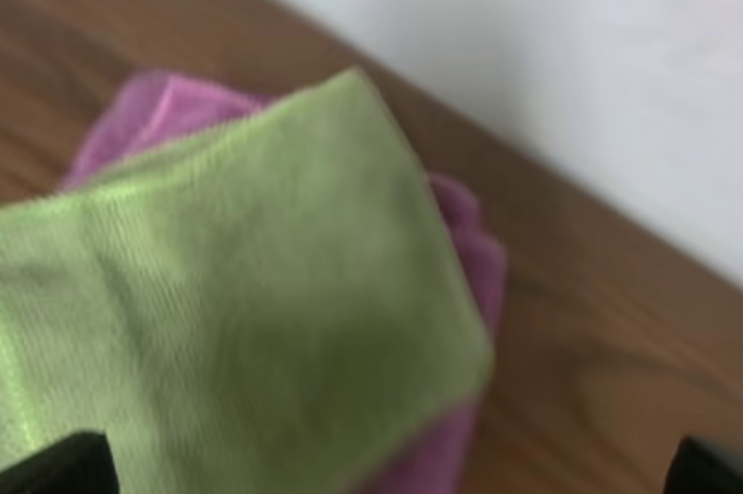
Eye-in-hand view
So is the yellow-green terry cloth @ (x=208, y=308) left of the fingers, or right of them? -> left
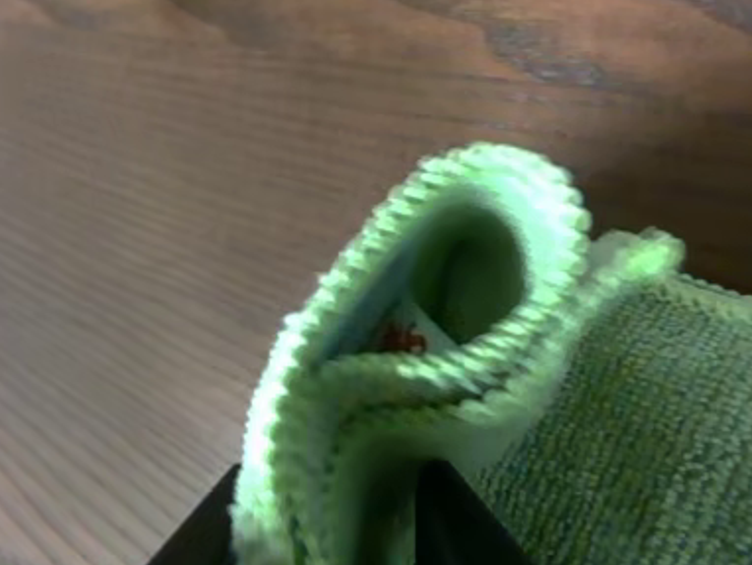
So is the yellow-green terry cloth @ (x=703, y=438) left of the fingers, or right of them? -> right
